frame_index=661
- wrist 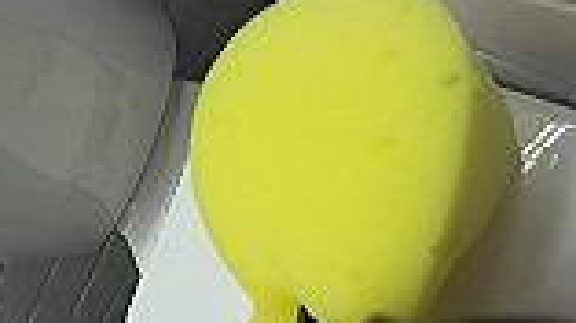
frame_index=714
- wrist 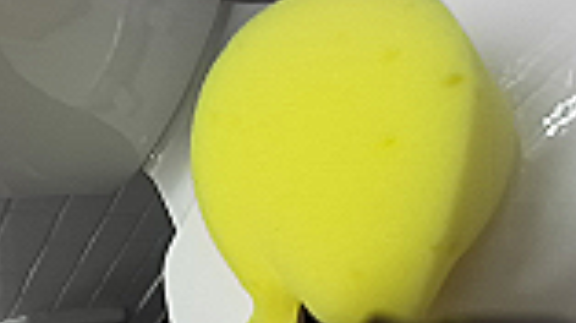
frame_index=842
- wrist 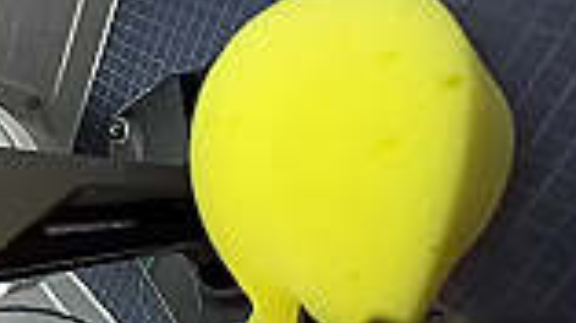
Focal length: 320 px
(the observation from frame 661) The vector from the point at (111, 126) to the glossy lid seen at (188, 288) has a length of 20.5 cm.
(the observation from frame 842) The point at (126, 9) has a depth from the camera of 107.8 cm.
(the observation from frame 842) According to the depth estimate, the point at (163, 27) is 100.1 cm from the camera.
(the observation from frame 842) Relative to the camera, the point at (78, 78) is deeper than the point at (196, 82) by 51.5 cm.
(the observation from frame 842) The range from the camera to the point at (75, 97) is 116.4 cm.
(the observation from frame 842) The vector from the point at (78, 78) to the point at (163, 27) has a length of 41.4 cm.
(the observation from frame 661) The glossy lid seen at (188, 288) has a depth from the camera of 26.8 cm.
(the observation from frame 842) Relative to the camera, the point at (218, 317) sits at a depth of 49.4 cm.
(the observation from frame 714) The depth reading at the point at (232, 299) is 22.6 cm.
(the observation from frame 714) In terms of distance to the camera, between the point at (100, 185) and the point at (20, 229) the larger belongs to the point at (20, 229).
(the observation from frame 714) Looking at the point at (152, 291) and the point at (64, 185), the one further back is the point at (152, 291).
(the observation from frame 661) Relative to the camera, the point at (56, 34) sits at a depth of 31.2 cm.
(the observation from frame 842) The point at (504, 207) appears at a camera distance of 60.6 cm.
